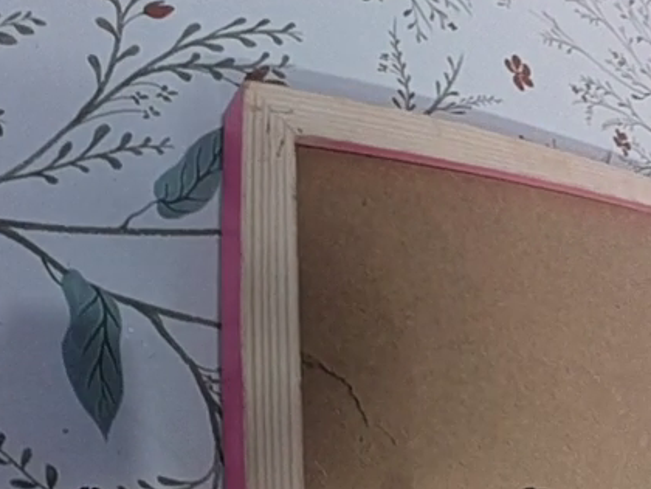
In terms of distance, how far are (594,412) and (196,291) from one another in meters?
0.14

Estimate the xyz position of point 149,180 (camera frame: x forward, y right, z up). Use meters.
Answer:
(0.132, -0.046, 0.017)

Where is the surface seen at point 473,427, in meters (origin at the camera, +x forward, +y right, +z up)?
(0.143, 0.043, -0.053)

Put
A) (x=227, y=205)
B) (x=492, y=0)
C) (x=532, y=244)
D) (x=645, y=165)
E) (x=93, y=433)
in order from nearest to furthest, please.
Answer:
(x=93, y=433) → (x=227, y=205) → (x=532, y=244) → (x=492, y=0) → (x=645, y=165)

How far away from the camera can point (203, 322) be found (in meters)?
0.13

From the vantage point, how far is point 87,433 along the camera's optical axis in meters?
0.11

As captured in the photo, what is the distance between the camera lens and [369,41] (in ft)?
0.57

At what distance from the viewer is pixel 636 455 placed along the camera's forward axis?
0.17 metres

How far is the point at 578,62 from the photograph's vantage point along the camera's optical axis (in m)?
0.23

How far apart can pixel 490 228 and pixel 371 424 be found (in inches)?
2.84

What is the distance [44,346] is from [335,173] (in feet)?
0.29

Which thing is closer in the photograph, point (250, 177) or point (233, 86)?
point (250, 177)

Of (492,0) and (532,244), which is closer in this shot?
(532,244)

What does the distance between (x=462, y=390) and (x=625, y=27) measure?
25.8 cm

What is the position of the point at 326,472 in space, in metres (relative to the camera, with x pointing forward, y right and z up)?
(0.122, 0.000, -0.056)

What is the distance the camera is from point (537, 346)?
16.0 centimetres

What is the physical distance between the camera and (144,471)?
116mm

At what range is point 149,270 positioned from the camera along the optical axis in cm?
12.8

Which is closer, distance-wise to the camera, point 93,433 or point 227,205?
point 93,433

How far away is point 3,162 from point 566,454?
193 mm

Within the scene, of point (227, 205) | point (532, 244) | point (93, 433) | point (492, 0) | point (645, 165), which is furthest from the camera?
point (645, 165)

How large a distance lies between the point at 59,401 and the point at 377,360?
0.265ft

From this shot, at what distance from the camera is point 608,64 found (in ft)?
0.80
